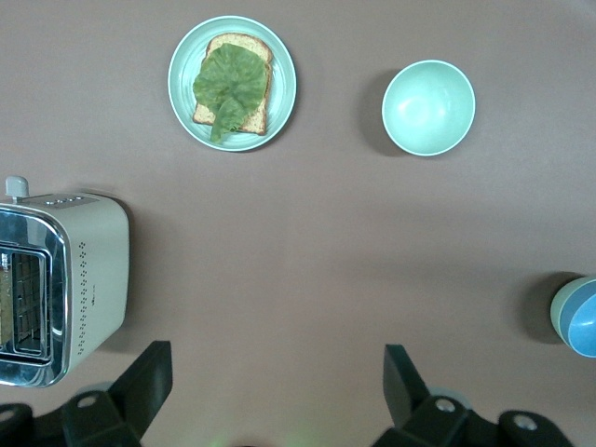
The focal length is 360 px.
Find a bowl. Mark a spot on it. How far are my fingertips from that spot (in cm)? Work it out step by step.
Where the fingertips would meet: pixel (278, 363), depth ≈ 16.4 cm
Bowl: pixel (429, 100), depth ≈ 55.9 cm
Forward = object depth - fingertip depth = 55.9 - 16.4 = 39.5 cm
Right of the fingertips ≈ 21.1 cm
Down from the fingertips ≈ -26.0 cm
Distance = √(forward² + right² + down²) = √(39.5² + 21.1² + (-26.0)²) = 51.8 cm
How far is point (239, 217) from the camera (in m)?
0.615
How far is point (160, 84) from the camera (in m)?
0.578
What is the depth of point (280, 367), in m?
0.665
